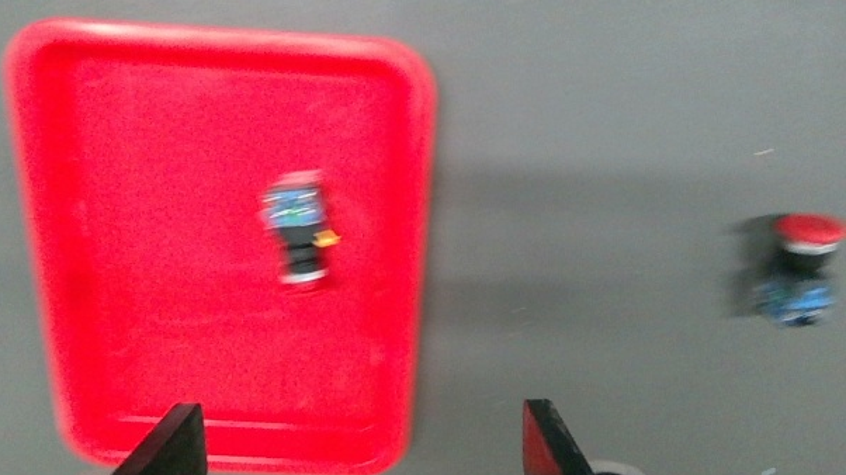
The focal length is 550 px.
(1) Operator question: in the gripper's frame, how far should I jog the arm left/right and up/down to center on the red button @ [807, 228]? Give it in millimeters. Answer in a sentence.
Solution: The gripper should go 296 mm to the right and 45 mm up.
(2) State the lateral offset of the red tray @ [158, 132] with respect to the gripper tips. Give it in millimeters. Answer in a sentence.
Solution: Measured sideways from the fingers, the position of the red tray @ [158, 132] is 158 mm to the left.
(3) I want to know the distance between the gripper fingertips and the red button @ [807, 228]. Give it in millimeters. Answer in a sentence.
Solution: The distance separating the red button @ [807, 228] from the fingertips is 372 mm.
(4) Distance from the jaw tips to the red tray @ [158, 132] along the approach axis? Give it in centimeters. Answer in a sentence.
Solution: Projected onto the approach axis, the distance from the fingertips to the red tray @ [158, 132] comes to 22.1 cm.
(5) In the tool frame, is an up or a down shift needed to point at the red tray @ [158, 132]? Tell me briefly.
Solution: Move the gripper up.
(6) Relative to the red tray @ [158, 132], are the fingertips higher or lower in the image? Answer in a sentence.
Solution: In the image, the fingertips appear lower than the red tray @ [158, 132].
